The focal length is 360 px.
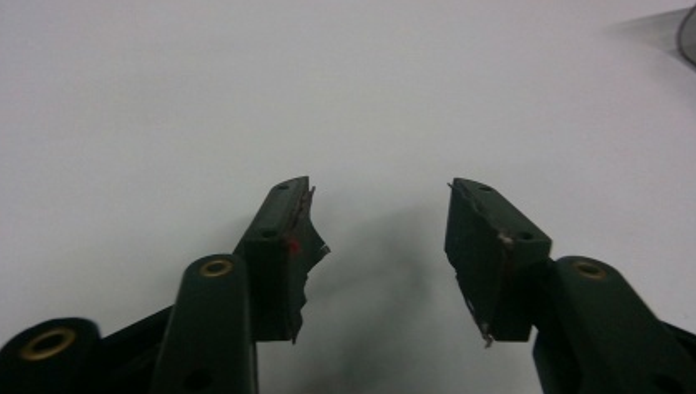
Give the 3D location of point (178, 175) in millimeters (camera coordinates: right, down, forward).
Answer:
(-73, -9, 155)

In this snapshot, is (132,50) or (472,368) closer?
(472,368)

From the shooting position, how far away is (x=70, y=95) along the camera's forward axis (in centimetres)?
17.4

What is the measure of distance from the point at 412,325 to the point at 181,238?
0.308 ft

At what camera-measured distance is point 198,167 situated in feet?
0.516

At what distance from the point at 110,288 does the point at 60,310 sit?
1.7 cm

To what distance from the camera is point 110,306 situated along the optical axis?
12.4 centimetres

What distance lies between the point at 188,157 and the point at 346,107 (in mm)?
78

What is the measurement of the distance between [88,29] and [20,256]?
5.50 inches

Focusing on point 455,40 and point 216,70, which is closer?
point 216,70

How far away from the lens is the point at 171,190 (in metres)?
0.151

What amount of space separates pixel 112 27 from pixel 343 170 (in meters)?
0.165

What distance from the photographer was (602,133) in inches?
7.09

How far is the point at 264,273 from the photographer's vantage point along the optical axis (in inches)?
2.93

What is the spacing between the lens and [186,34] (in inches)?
8.05

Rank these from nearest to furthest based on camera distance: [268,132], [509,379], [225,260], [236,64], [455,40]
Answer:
[225,260], [509,379], [268,132], [236,64], [455,40]

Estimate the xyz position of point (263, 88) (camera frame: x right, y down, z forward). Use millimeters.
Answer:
(-43, -55, 184)

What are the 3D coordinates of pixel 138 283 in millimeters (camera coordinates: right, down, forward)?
(-76, 31, 130)

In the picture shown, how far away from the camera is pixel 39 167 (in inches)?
5.95

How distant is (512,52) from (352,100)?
105mm

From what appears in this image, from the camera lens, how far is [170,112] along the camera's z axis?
0.563ft

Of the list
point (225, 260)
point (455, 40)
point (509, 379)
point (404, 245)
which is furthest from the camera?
point (455, 40)

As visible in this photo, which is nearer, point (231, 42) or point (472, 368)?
point (472, 368)
